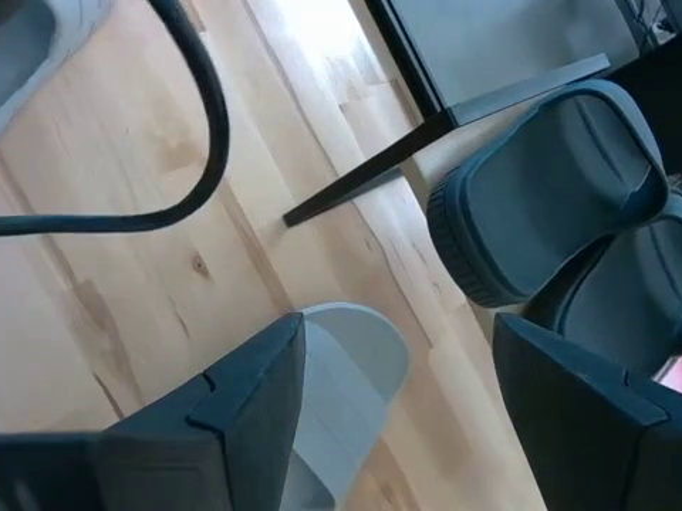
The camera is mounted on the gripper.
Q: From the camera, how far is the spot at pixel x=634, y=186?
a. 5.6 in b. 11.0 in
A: b
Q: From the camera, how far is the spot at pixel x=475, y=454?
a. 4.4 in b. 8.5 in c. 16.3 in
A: c
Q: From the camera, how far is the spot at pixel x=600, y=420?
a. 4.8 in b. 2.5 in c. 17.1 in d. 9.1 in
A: b
